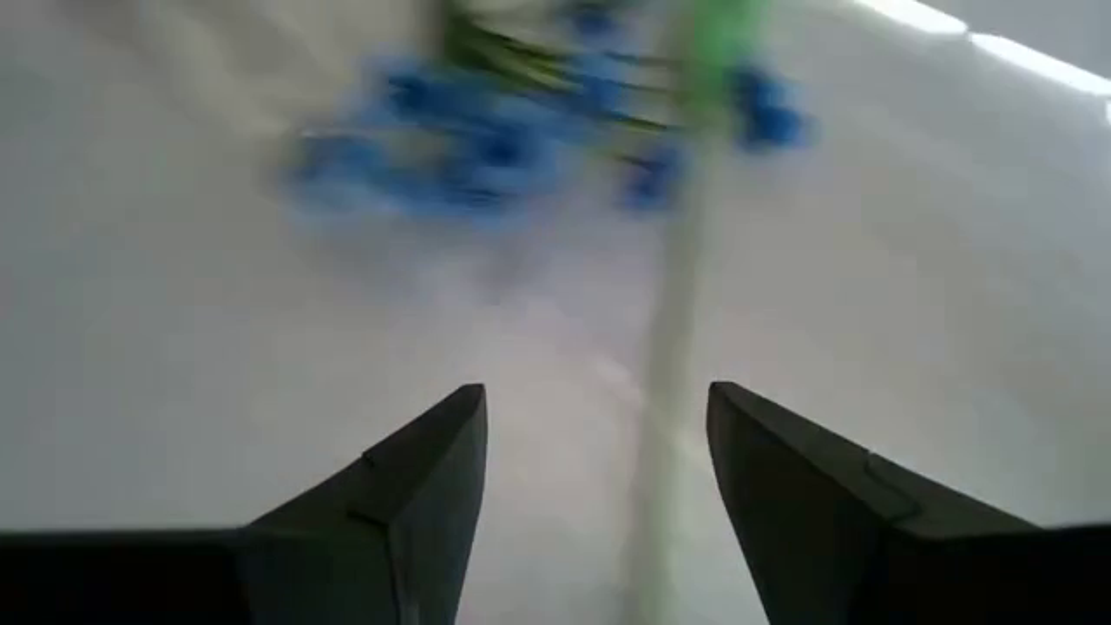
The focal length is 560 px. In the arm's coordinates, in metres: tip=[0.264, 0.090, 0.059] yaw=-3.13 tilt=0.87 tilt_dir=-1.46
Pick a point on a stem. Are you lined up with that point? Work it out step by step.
Stem: pixel (669, 433)
Going straight down, the gripper lands at: (615, 485)
Error right in the image: about 0.018 m
Error up in the image: about 0.016 m
Image right, in the arm's axes = (cos(yaw), sin(yaw)) = (cos(-3.13), sin(-3.13)) = (-1.000, -0.012)
Image up, in the arm's axes = (-sin(yaw), cos(yaw)) = (0.012, -1.000)
Move = error right * image right + error up * image up = 0.018 * (-1.000, -0.012) + 0.016 * (0.012, -1.000) = (-0.018, -0.016) m
Target = tip + move = (0.264, 0.090) + (-0.018, -0.016) = (0.246, 0.074) m
Distance to move = sqrt((-0.018)^2 + (-0.016)^2) = 0.024 m
Lined up (within 0.02 m)? 0.024 >= 0.02, so no
